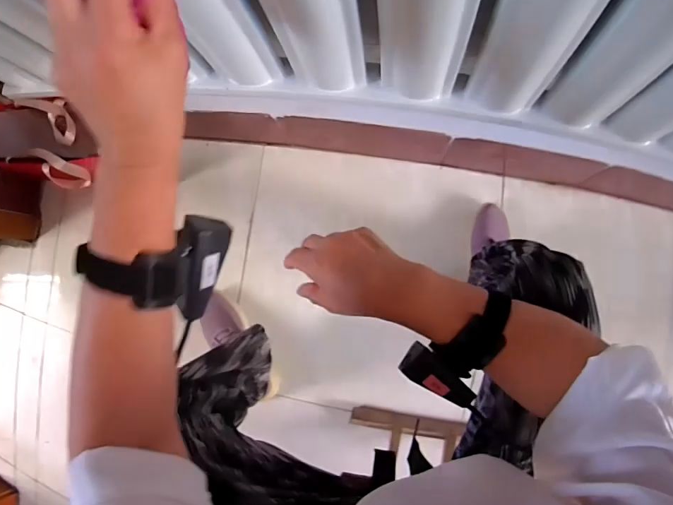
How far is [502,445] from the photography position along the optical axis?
0.397m

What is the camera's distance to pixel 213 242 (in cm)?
28.0

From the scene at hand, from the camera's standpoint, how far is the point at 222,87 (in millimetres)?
430

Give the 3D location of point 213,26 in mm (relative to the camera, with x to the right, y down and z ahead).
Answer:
(-109, -220, 370)

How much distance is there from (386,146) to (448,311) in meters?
0.519

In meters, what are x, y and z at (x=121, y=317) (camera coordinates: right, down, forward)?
(-0.123, 0.040, 0.230)

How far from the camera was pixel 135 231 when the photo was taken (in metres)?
0.223

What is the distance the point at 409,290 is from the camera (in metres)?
0.332

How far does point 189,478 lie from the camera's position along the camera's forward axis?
0.255m

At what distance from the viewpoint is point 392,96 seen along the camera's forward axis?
16.18 inches

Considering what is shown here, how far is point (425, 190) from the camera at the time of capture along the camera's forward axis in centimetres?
83.2

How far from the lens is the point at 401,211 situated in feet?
2.714

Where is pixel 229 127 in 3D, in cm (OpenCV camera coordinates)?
(-22.1, -26.7, 88.0)

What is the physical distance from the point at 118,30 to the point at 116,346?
0.178m
